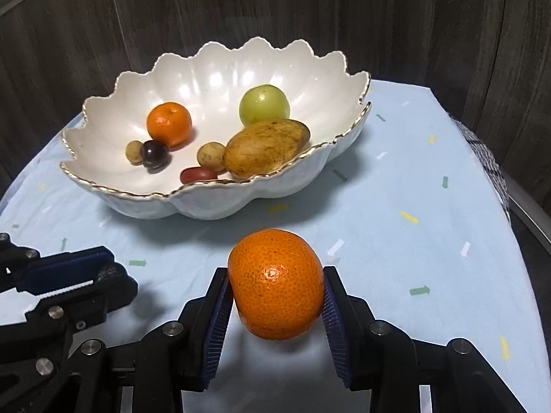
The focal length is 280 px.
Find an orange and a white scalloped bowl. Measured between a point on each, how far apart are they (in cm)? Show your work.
Orange: at (274, 272), depth: about 9.5 cm
White scalloped bowl: at (210, 82), depth: about 33.0 cm
Offset in the image plane: about 19.2 cm
Depth offset = 33.0 - 9.5 = 23.5 cm
Straight-line distance = sqrt(offset in the image plane^2 + depth offset^2) = sqrt(19.2^2 + 23.5^2) = 30.3 cm
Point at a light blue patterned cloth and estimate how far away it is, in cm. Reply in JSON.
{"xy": [414, 241], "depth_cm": 17.7}
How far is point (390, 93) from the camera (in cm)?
32.8
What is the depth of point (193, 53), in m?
0.477
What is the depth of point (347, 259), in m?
0.174
